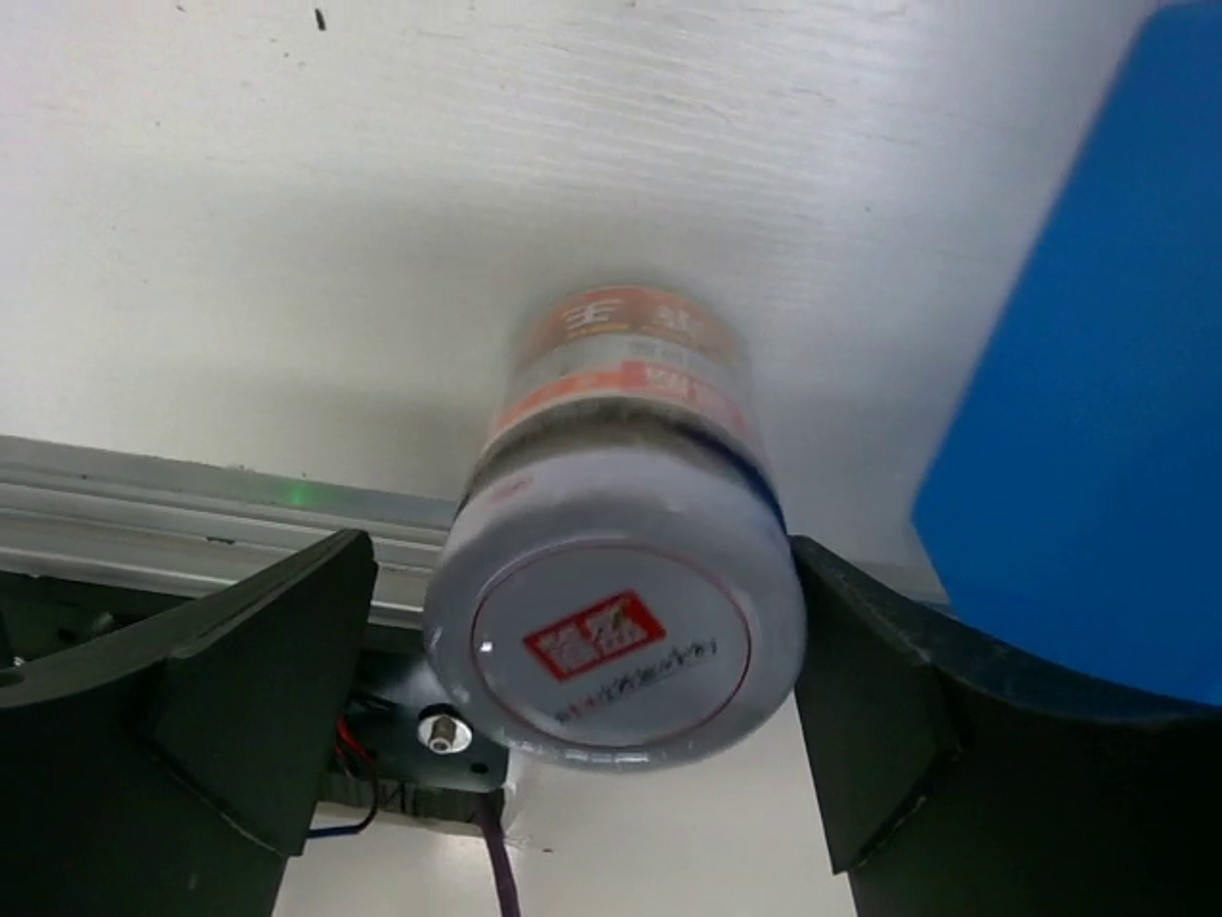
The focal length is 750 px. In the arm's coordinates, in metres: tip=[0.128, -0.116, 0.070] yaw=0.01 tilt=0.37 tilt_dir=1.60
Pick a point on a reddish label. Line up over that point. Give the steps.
Reddish label: at (613, 629)
Spot straight below the gripper: (569, 550)
Error right in the image ~ 0.009 m
Error up in the image ~ 0.010 m, after correcting for the viewing angle (in raw pixels, the point is below the landing spot)
Image right, in the arm's axes = (cos(yaw), sin(yaw)) = (cos(0.01), sin(0.01)) = (1.000, 0.010)
Image up, in the arm's axes = (-sin(yaw), cos(yaw)) = (-0.010, 1.000)
Move = error right * image right + error up * image up = 0.009 * (1.000, 0.010) + 0.010 * (-0.010, 1.000) = (0.009, 0.010) m
Target = tip + move = (0.128, -0.116) + (0.009, 0.010) = (0.137, -0.106) m
Distance to move = sqrt(0.009**2 + 0.010**2) = 0.013 m
Already lined up (within 0.02 m)? 0.013 < 0.02, so yes
